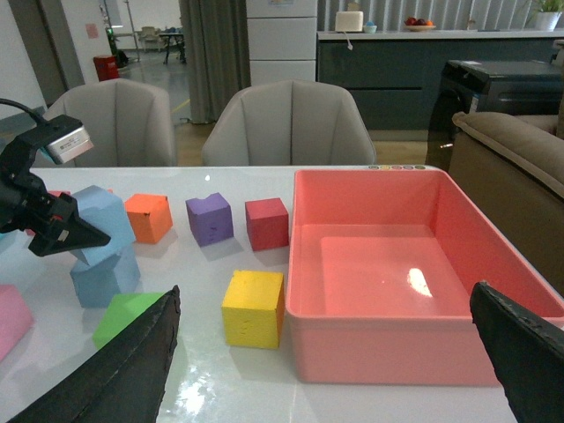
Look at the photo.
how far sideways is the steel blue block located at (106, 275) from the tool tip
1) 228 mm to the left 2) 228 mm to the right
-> 1
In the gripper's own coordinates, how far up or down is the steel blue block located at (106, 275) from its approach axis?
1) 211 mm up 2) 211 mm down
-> 2
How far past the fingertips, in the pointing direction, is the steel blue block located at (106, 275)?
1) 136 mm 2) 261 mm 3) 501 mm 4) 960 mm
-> 2
